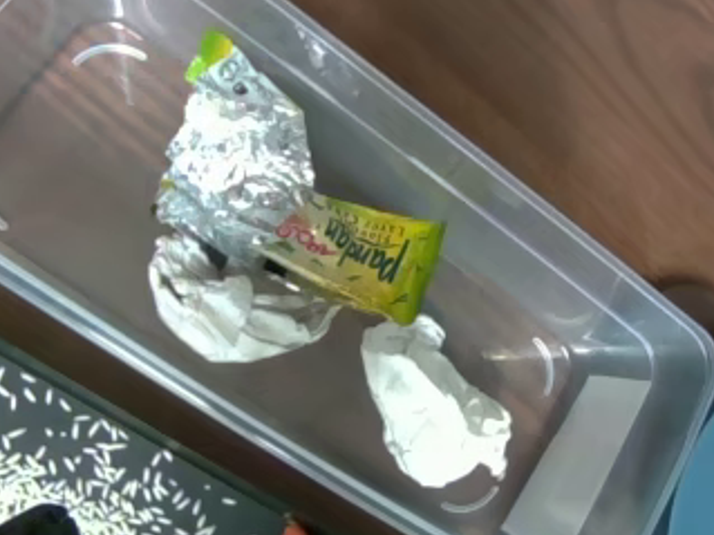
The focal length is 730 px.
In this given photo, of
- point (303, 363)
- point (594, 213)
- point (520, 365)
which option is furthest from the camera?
point (594, 213)

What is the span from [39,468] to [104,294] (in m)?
0.08

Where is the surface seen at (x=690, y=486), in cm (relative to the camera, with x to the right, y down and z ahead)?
(18.8, 12.4, 39.1)

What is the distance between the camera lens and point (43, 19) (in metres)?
0.31

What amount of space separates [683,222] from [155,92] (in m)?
0.30

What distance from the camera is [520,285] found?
35.5 centimetres

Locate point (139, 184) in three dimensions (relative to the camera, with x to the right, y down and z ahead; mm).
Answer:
(-98, -38, 341)

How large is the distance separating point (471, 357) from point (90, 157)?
0.20 metres

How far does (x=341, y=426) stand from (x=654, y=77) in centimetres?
27.6

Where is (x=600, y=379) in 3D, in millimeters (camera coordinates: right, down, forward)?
(125, 57, 361)

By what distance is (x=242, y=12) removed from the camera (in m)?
0.28

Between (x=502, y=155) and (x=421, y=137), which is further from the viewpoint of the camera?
(x=502, y=155)

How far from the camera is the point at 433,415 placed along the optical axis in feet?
1.07

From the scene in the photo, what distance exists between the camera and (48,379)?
0.32 meters

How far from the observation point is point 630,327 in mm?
318

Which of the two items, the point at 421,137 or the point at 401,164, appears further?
the point at 401,164

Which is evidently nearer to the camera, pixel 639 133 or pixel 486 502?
pixel 486 502

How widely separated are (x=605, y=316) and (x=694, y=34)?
0.22m

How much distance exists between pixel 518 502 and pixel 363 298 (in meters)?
0.14

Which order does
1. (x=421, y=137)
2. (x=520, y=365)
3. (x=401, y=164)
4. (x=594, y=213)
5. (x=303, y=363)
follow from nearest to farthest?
(x=421, y=137)
(x=401, y=164)
(x=303, y=363)
(x=520, y=365)
(x=594, y=213)

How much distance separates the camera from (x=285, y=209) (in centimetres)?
31.9

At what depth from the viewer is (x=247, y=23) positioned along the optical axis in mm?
286

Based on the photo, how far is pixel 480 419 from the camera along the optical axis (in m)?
0.33
